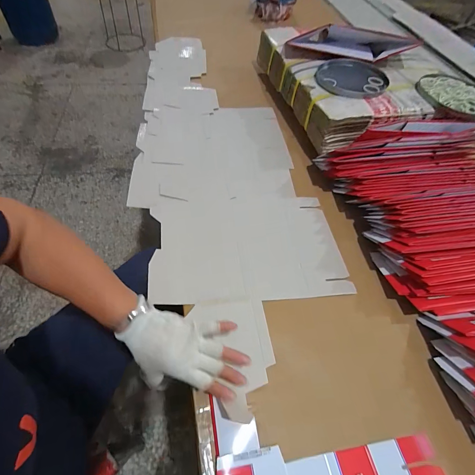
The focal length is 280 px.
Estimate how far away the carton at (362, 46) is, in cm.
72.0
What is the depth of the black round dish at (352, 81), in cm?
69.0
